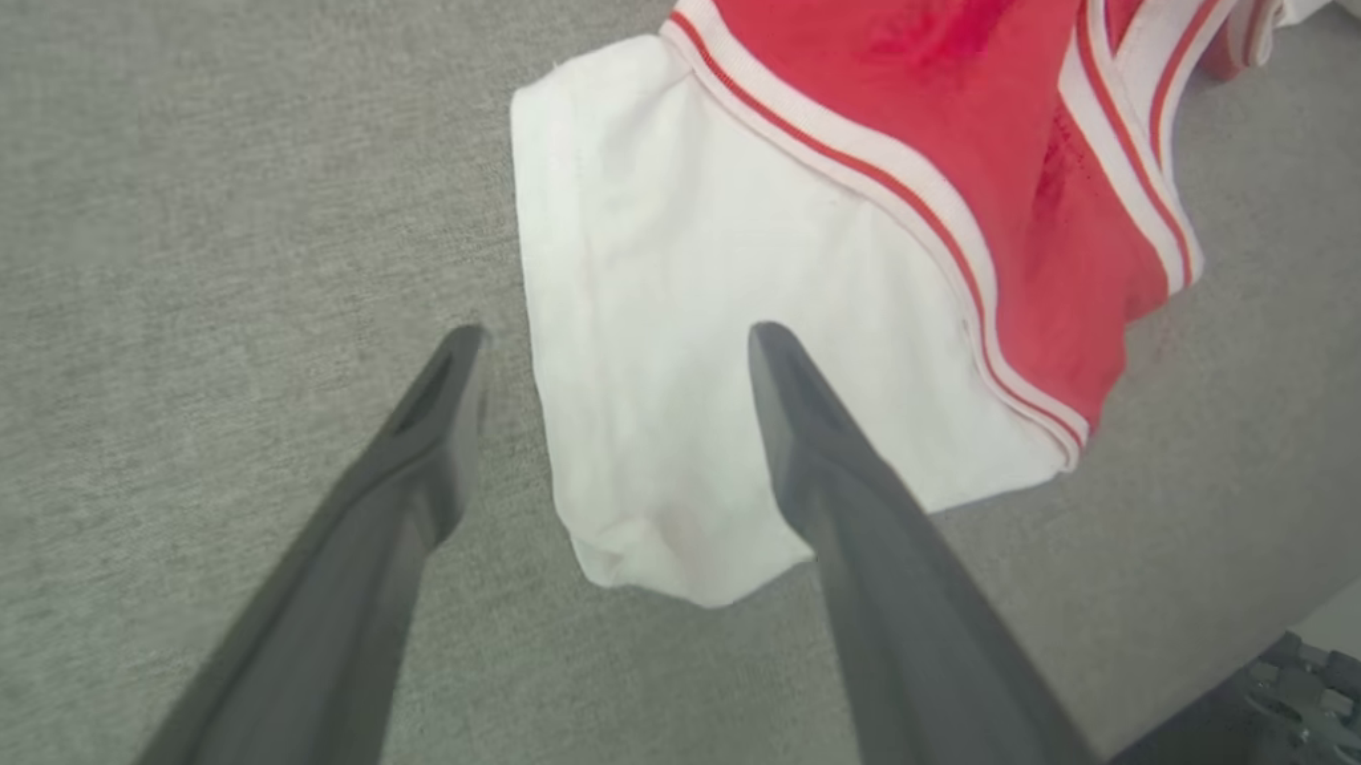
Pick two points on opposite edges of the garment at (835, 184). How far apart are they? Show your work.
True size ≈ 16.0 cm
Opposite edges: (601, 51), (1122, 347)
Apparent size = √((1122 − 601)² + (347 − 51)²) = 599 px
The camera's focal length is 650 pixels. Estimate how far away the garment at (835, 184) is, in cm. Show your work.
Depth = focal length × true size ÷ apparent size = 650 × 16.0 ÷ 599 = 17.4 cm
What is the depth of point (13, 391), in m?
0.140
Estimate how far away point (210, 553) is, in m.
0.137
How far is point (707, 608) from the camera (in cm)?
15.1
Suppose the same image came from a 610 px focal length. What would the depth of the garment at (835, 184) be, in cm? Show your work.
Depth = focal length × true size ÷ apparent size = 610 × 16.0 ÷ 599 = 16.3 cm
